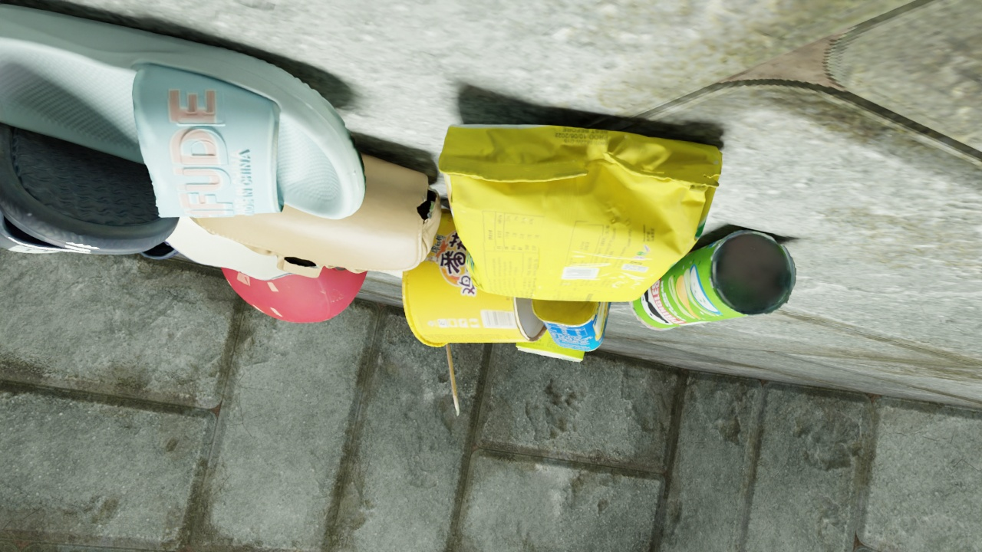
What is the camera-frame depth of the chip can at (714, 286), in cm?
66.3
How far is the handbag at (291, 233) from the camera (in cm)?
55.4
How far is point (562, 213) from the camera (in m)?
0.448
